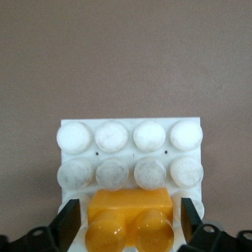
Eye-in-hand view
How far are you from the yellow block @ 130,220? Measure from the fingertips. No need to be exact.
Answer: ~2 centimetres
